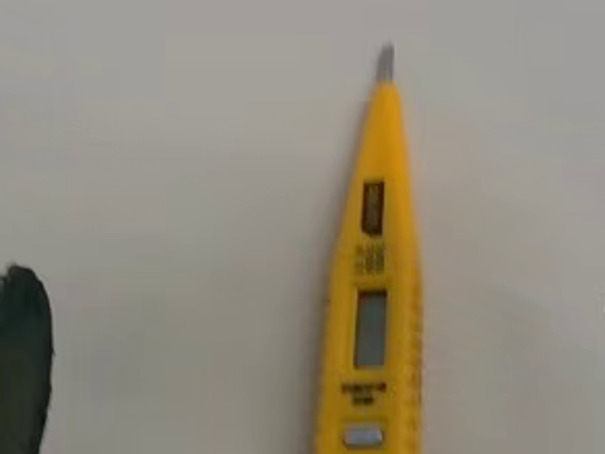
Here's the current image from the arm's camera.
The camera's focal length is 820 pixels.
Query: How far away does pixel (261, 335) sit from the point where this was shot?
A. 148 millimeters
B. 221 millimeters
Result: A
Query: Tell me the distance from the camera to pixel (378, 335).
A. 212 millimeters
B. 90 millimeters
C. 138 millimeters
Result: C
Query: Give me the depth of pixel (343, 184).
A. 302 millimeters
B. 535 millimeters
C. 97 millimeters
D. 171 millimeters
Result: D
Query: Depth of pixel (15, 345) from the viewer?
A. 85 millimeters
B. 46 millimeters
Result: A
Query: i need the depth for pixel (288, 300)
A. 92 millimeters
B. 153 millimeters
C. 426 millimeters
D. 255 millimeters
Result: B
